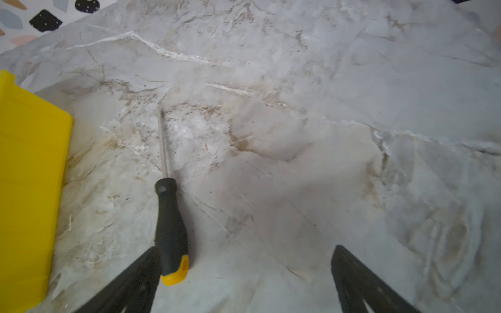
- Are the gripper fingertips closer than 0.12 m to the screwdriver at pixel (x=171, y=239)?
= Yes
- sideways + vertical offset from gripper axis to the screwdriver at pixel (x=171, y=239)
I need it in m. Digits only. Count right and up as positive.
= [-0.064, -0.042]
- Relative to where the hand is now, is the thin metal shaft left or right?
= left
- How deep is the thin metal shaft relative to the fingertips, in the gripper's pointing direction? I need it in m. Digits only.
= 0.160
